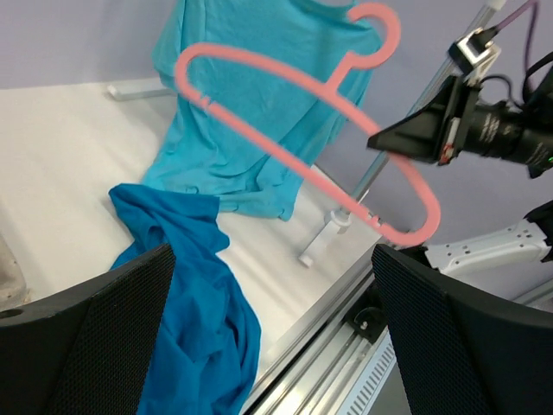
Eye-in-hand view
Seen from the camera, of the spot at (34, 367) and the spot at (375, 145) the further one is the spot at (375, 145).
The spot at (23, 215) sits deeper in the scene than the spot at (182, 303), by 8.1 centimetres.
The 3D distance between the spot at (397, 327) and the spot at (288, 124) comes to 66.4 centimetres.
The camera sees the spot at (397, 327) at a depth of 12.4 centimetres.
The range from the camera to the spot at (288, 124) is 74.4 centimetres.
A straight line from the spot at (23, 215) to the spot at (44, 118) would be 24.7 centimetres long.
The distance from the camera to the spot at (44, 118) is 65.1 centimetres.
